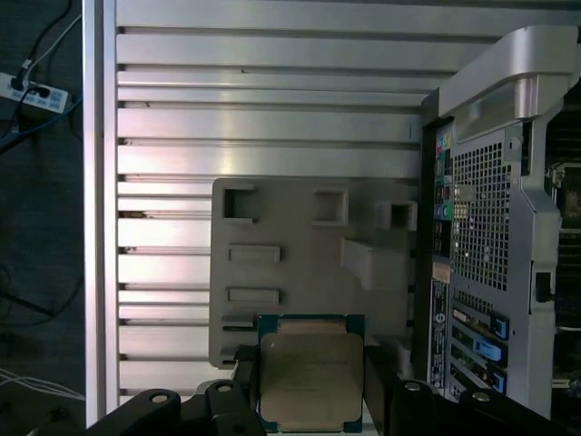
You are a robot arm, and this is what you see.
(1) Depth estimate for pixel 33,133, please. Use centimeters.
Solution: 115.0 centimeters.
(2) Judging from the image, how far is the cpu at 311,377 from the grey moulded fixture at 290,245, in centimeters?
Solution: 24.7 centimeters.
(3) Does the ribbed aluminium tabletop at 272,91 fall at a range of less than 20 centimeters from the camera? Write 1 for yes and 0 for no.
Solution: 0
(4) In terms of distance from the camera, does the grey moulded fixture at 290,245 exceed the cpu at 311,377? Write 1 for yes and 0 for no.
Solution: 1
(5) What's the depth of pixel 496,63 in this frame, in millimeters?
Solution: 248 millimeters.
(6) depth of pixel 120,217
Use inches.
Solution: 15.5 inches.
